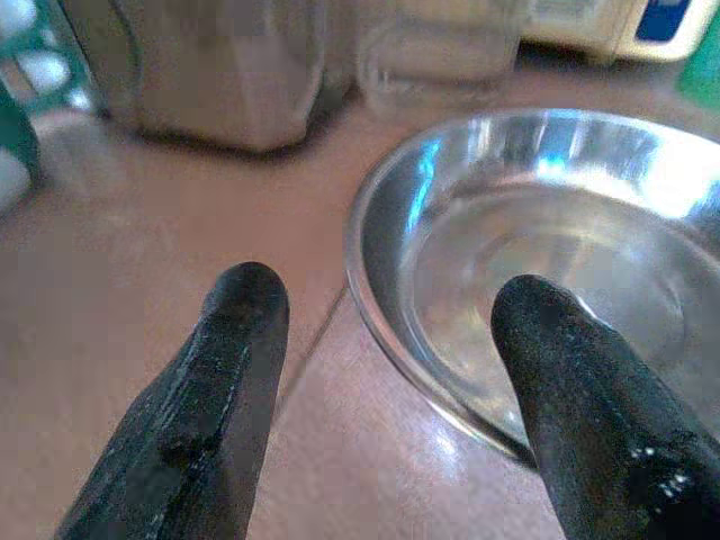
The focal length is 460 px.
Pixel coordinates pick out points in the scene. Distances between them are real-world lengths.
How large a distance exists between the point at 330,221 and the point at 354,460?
10.2cm

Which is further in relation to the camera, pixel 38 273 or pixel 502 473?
pixel 38 273

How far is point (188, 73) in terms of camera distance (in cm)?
19.2

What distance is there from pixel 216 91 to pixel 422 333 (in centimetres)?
13.4

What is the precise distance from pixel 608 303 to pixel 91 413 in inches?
7.14

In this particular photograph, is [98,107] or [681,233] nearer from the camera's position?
[681,233]

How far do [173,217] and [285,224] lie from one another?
51 millimetres

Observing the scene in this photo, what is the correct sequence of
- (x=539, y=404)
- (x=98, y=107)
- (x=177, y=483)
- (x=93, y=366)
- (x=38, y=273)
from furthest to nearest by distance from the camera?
(x=98, y=107), (x=38, y=273), (x=93, y=366), (x=539, y=404), (x=177, y=483)

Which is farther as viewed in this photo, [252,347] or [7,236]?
[7,236]

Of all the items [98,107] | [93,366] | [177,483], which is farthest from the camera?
[98,107]

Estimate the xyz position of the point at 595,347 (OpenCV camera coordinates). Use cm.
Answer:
(3.7, 1.2, 7.2)

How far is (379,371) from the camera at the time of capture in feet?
0.490

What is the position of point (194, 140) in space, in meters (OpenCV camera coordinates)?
(-0.090, -0.070, 0.238)

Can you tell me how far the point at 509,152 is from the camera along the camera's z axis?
208 mm

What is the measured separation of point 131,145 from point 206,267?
0.338ft

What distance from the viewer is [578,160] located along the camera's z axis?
20.7cm

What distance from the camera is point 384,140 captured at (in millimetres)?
238

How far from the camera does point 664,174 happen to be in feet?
0.649

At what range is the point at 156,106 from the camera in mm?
212

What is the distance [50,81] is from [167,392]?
212 millimetres

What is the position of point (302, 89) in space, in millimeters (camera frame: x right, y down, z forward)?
(-27, -78, 193)

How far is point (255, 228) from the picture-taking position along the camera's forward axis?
0.646 ft

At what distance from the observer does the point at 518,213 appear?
20.0 centimetres
